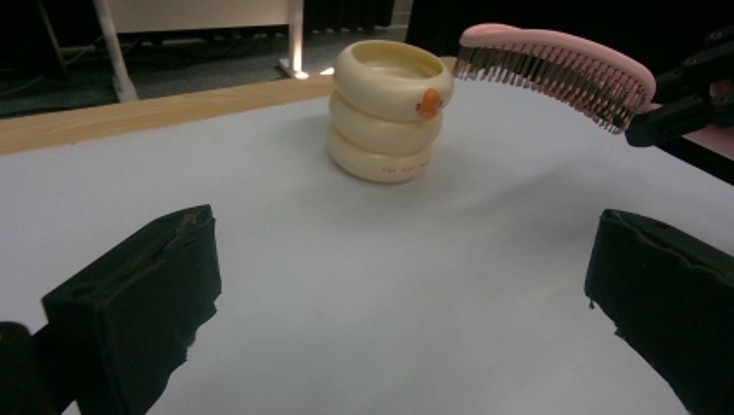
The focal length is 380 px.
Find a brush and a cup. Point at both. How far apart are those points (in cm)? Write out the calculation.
Brush: pixel (554, 66), depth ≈ 22.1 cm
Cup: pixel (386, 111), depth ≈ 29.0 cm
Gap in the image plane ≈ 9.6 cm
Depth gap = 29.0 - 22.1 = 6.9 cm
Total distance = √(gap in the image plane² + depth gap²) = √(9.6² + 6.9²) = 11.8 cm
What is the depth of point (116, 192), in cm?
28.7
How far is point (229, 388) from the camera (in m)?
0.198
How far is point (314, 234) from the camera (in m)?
0.287
